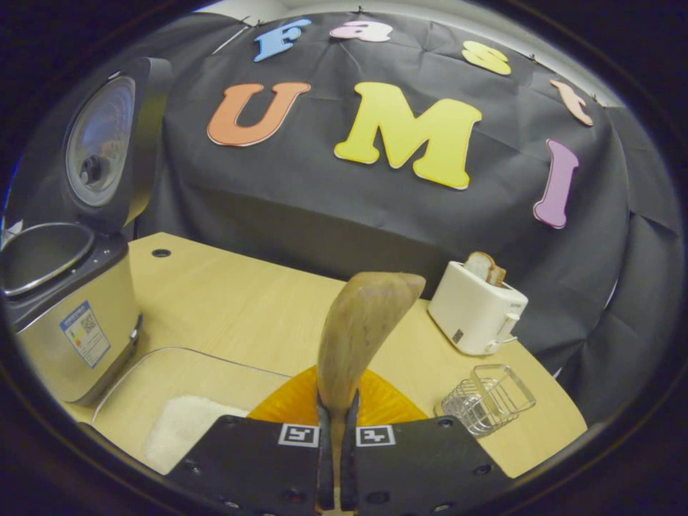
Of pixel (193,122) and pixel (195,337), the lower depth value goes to pixel (195,337).
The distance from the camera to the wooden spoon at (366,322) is 3in.
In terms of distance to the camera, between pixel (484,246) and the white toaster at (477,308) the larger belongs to pixel (484,246).
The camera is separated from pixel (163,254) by 19in.
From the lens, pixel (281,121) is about 23in away.
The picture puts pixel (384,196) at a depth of 23in.
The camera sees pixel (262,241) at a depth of 26in.
